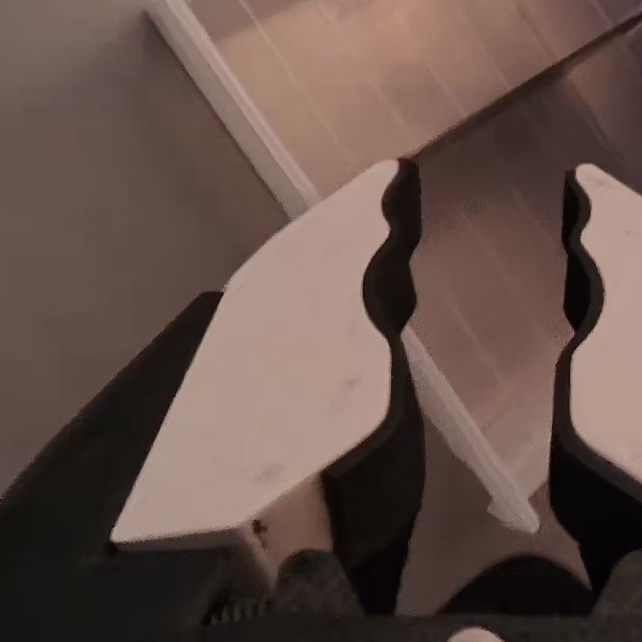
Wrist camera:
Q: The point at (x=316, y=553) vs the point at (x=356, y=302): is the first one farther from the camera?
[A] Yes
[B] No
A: [B] No
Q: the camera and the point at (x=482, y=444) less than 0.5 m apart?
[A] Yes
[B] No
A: [A] Yes
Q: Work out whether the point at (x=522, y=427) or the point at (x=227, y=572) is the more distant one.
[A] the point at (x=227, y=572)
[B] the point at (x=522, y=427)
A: [B] the point at (x=522, y=427)
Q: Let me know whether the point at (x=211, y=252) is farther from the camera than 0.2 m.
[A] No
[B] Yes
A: [B] Yes
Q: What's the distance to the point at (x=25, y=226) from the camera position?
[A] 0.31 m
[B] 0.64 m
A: [A] 0.31 m
